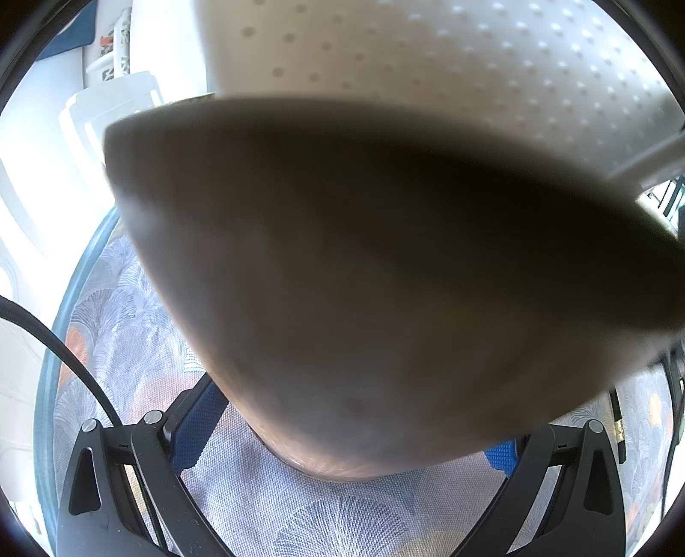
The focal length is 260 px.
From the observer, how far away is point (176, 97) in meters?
0.477
